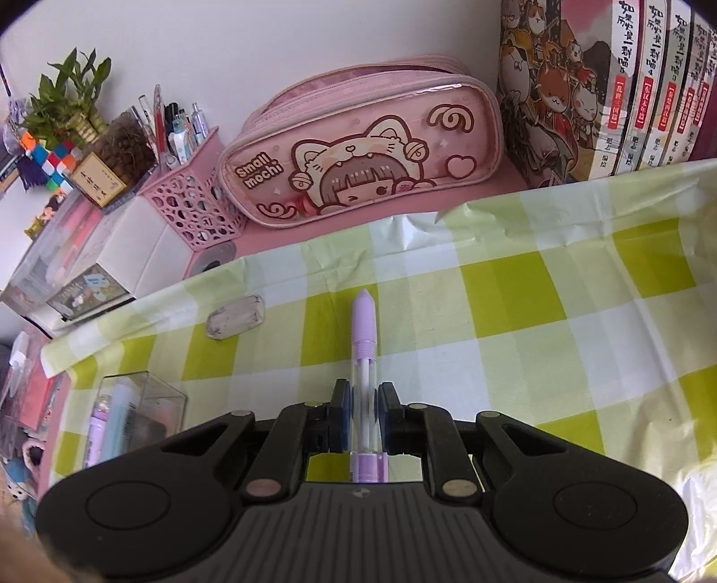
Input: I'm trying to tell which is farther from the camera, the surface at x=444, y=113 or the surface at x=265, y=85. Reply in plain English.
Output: Comparing the surface at x=265, y=85 and the surface at x=444, y=113, the more distant object is the surface at x=265, y=85.
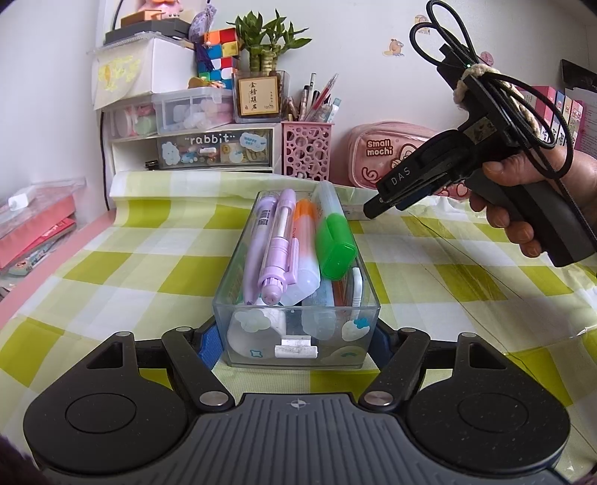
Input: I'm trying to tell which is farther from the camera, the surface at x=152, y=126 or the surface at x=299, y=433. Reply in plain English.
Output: Comparing the surface at x=299, y=433 and the surface at x=152, y=126, the more distant object is the surface at x=152, y=126.
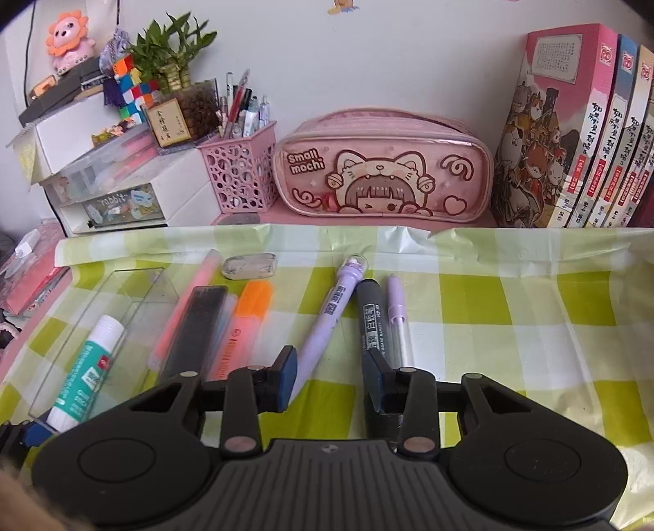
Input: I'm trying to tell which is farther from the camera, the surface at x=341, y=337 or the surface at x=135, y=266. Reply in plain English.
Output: Comparing the surface at x=135, y=266 and the surface at x=341, y=337, the more distant object is the surface at x=135, y=266.
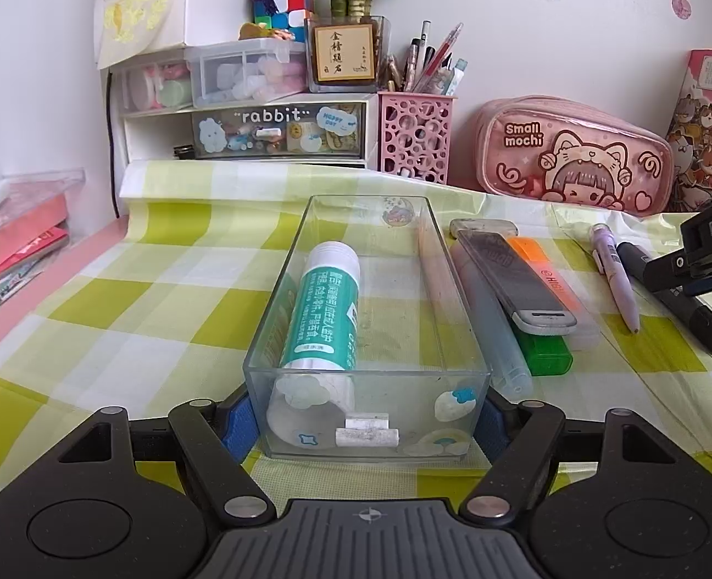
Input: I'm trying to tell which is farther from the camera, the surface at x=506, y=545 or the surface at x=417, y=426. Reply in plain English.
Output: Comparing the surface at x=417, y=426 and the surface at x=506, y=545, the more distant object is the surface at x=417, y=426.
